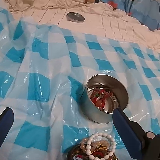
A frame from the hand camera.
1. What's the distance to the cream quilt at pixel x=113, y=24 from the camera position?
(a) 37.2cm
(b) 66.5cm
b
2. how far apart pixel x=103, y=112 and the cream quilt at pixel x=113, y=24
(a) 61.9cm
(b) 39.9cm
a
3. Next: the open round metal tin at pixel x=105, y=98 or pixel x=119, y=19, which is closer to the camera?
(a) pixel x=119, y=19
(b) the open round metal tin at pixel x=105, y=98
b
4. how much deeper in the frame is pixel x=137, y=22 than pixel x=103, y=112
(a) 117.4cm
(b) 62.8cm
b
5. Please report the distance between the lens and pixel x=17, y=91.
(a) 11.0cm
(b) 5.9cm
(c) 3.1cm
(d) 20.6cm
d
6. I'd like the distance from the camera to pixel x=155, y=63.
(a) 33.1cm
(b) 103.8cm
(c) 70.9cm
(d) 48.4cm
d
